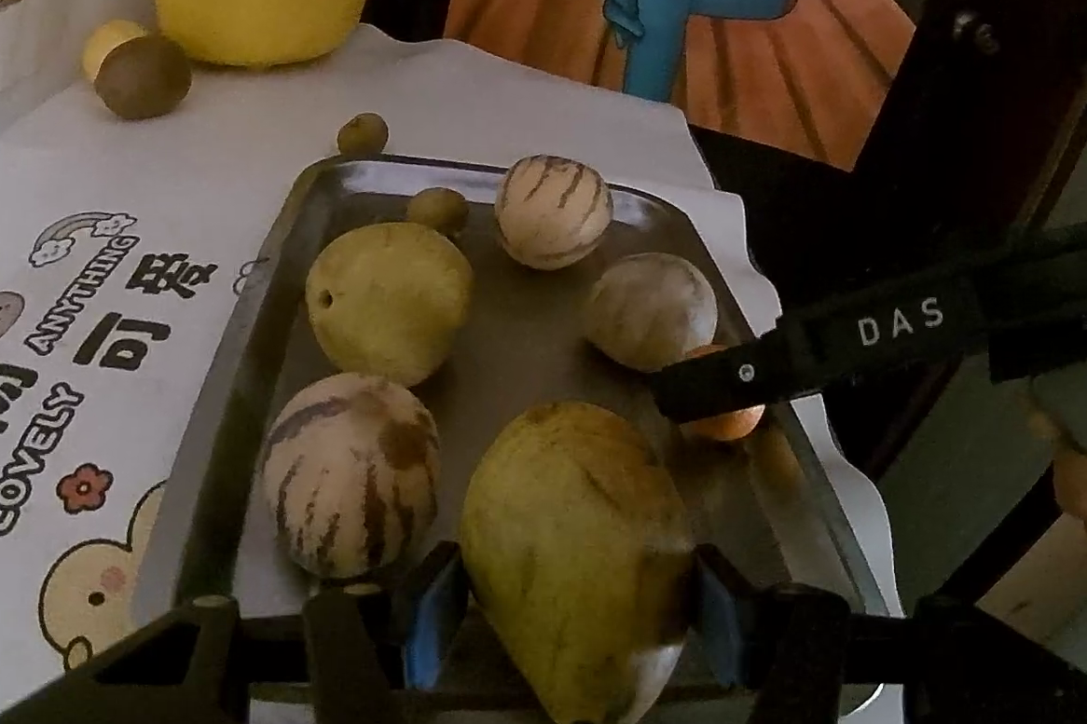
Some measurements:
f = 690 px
Between the yellow bowl at (263, 3) and the kiwi at (142, 77), the more distant from the lens is the yellow bowl.
The span of the yellow-green mango at (580, 566) from edge to edge is 4.7 centimetres.
Between the pear at (389, 301) and the yellow-green mango at (580, 566), the object deeper in the scene is the pear.
The distance between the lens and the steel tray at (249, 343) is 21.3 centimetres.
